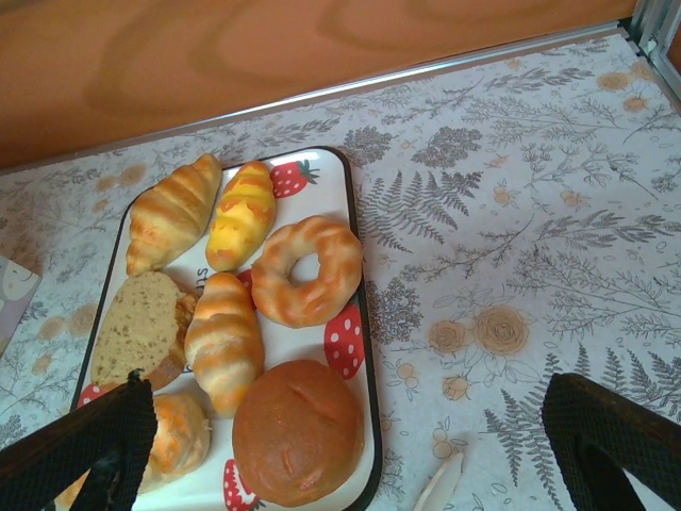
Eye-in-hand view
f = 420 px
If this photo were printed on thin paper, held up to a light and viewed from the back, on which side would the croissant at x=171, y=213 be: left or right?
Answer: right
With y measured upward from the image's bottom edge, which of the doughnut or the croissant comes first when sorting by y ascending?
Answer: the doughnut
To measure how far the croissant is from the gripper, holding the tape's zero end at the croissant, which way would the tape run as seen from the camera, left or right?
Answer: right
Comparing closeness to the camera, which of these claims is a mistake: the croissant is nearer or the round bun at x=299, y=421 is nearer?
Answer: the croissant is nearer
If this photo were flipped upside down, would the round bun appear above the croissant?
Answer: yes
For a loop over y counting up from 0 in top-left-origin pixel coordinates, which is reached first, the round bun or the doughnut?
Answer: the doughnut
